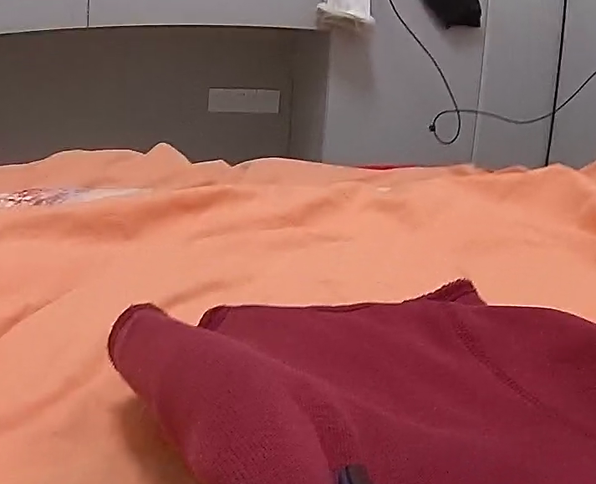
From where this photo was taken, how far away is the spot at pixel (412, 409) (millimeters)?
Roughly 218 mm from the viewpoint.

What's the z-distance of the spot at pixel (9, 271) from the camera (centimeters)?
Close to 40.1 cm.

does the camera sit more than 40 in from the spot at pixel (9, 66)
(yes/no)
Yes

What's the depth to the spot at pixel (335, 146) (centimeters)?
Approximately 178.6 cm.

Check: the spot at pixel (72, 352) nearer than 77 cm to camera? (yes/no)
Yes

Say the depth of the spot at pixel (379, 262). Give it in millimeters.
Somewhere near 456 mm.

